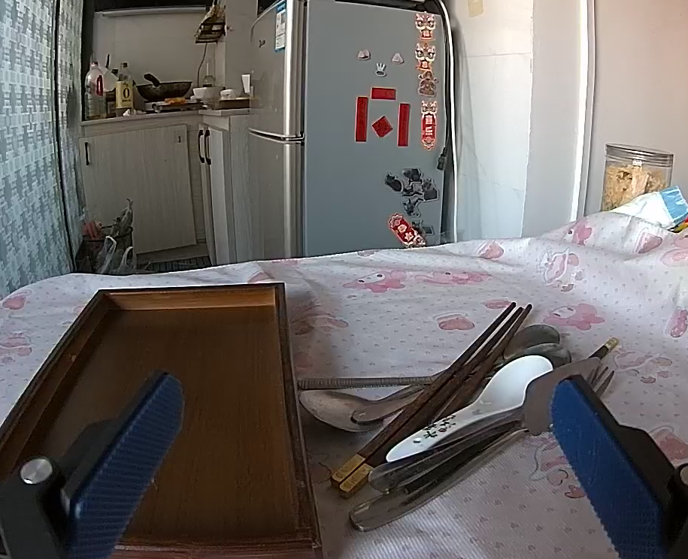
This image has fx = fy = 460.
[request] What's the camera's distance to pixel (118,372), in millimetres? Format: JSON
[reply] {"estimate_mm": 302}
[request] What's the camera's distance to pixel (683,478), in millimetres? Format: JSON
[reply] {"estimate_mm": 61}
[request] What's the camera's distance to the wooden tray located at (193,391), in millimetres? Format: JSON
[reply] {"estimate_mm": 288}
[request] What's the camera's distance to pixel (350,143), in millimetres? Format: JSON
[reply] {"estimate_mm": 967}
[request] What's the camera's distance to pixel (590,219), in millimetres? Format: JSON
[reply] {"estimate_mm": 507}
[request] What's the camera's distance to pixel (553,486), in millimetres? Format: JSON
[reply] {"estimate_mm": 212}
